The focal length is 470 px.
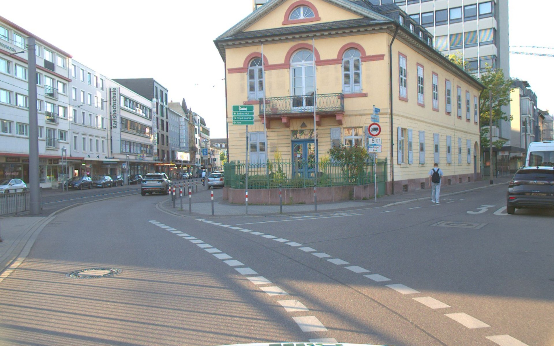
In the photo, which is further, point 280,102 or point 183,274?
point 280,102

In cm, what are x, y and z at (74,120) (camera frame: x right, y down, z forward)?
(-2671, -611, 6019)

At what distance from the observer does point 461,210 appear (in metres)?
15.5

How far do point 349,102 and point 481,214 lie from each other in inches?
507

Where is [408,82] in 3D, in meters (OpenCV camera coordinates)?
(7.74, -5.07, 28.35)

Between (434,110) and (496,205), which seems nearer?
(496,205)

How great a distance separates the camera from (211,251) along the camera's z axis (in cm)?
868

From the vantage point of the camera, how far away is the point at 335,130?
86.0 ft

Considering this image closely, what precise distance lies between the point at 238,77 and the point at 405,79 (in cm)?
1002

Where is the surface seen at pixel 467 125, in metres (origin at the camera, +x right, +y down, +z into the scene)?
(16.78, -3.86, 41.98)

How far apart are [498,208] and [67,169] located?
149 ft

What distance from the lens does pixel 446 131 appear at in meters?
35.8

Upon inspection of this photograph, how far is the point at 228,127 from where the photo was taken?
92.2 feet

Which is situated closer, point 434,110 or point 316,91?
point 316,91

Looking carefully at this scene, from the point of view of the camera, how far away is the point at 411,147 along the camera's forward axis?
2848 cm

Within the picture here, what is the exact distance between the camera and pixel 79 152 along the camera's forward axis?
61.4 metres

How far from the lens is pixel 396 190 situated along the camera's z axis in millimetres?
26282

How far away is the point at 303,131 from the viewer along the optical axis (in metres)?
28.7

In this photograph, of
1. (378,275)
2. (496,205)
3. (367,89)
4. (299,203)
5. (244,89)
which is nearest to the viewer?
(378,275)

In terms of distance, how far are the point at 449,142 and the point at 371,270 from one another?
31541 millimetres

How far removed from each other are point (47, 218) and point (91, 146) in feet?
176

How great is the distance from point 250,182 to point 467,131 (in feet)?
93.0

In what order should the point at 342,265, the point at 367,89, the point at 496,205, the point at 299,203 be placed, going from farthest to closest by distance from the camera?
the point at 367,89, the point at 299,203, the point at 496,205, the point at 342,265
